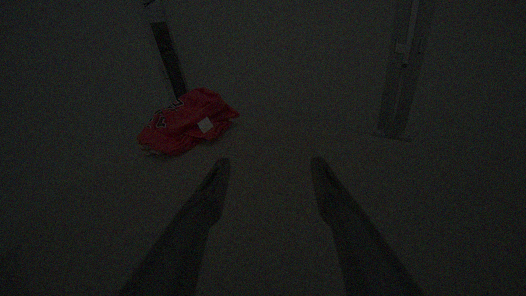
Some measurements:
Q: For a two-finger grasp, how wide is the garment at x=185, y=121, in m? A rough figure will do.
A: 0.19 m
